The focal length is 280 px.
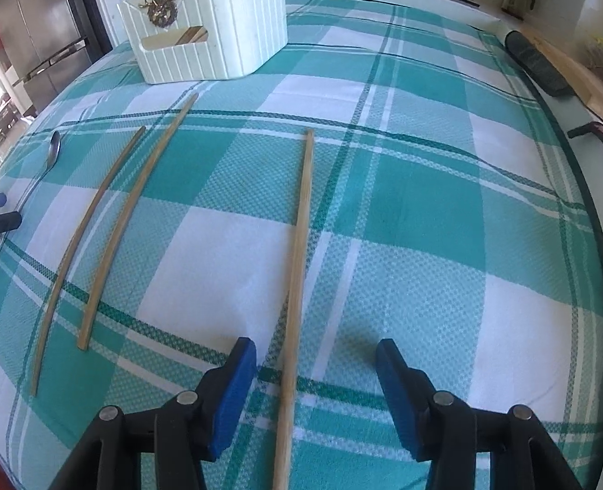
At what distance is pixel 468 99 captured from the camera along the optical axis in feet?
0.72

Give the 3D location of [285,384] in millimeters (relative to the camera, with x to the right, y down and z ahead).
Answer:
(-8, 61, 113)

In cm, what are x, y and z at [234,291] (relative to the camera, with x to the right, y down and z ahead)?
(-3.4, 2.3, 13.7)

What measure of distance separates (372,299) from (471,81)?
297 mm

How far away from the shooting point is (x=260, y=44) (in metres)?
0.23

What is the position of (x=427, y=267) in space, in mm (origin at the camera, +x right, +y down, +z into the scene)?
(66, 11, 137)

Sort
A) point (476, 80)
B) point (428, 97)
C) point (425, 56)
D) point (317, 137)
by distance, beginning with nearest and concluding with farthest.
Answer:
1. point (317, 137)
2. point (428, 97)
3. point (476, 80)
4. point (425, 56)

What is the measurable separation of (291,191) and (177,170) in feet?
0.28

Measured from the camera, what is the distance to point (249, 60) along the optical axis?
23.5cm

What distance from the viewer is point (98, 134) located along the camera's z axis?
0.23 meters

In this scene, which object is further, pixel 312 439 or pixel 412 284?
pixel 412 284

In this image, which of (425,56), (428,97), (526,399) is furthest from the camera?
(425,56)

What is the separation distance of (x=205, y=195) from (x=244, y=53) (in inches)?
6.59

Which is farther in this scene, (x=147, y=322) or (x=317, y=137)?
(x=317, y=137)

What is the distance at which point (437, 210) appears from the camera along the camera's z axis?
0.15 meters

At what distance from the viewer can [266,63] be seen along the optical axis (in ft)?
0.86

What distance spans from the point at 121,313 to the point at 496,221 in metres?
0.23

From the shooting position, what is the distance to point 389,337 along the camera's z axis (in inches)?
4.79

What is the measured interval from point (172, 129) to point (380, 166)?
0.17 meters

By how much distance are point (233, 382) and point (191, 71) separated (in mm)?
298

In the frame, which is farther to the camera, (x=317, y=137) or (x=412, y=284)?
(x=317, y=137)

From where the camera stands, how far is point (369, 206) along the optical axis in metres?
0.16

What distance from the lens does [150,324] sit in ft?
0.42
